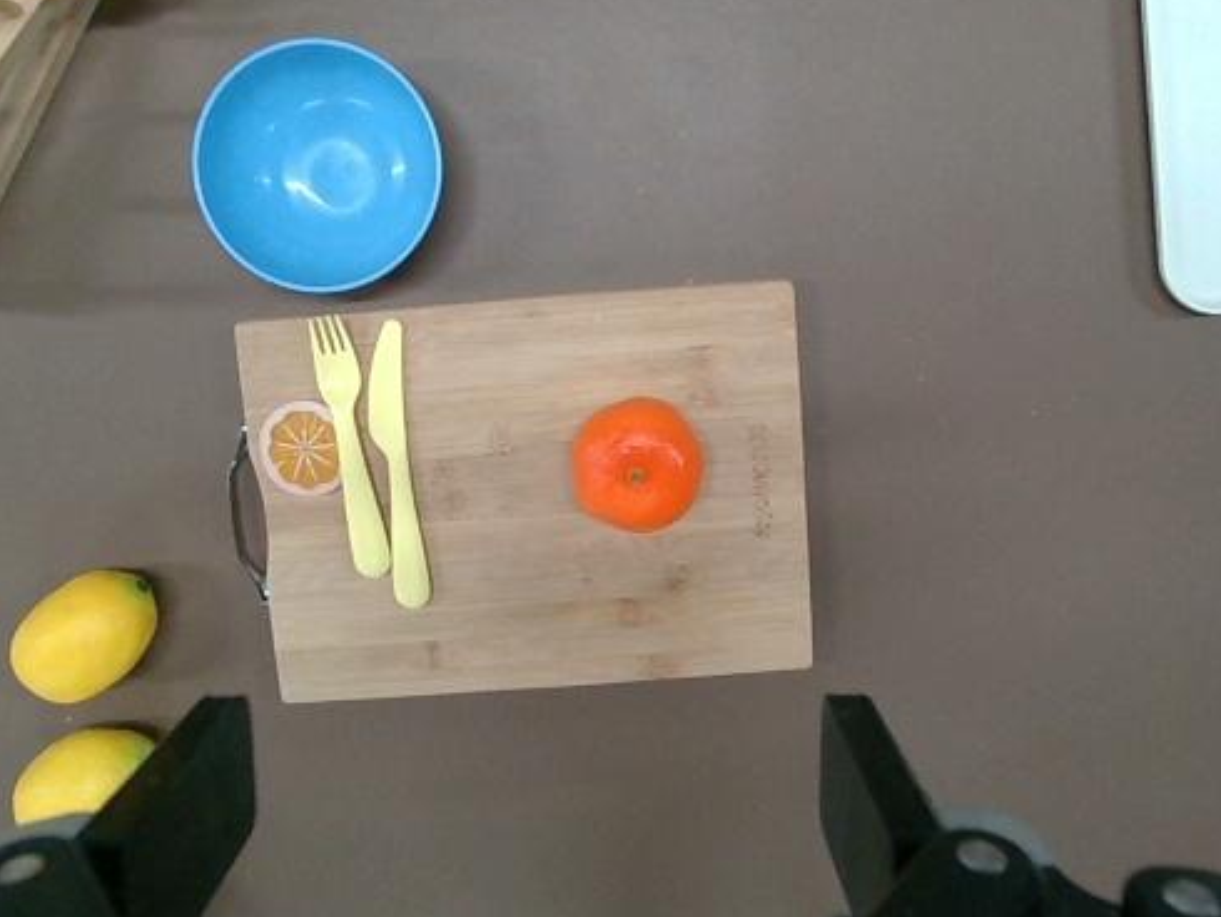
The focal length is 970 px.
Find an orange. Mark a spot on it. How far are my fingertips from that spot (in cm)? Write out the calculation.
Where the fingertips would meet: at (540, 717), depth ≈ 16.4 cm
Orange: at (634, 452), depth ≈ 51.4 cm
Forward = object depth - fingertip depth = 51.4 - 16.4 = 35.0 cm
Right of the fingertips ≈ 2.8 cm
Down from the fingertips ≈ -0.9 cm
Total distance = √(forward² + right² + down²) = √(35.0² + 2.8² + (-0.9)²) = 35.1 cm
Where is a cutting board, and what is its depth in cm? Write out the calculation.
Position in the image: (551, 596)
Edge pixels: (265, 512), (802, 474)
Span in the image = √((802 - 265)² + (512 - 474)²) = 538 px
Physical span ≈ 32.0 cm
Depth = focal length · physical span / span in the image = 970 · 32.0 / 538 = 57.7 cm
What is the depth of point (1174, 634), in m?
0.596
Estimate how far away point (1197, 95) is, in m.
0.557
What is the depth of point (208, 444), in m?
0.586
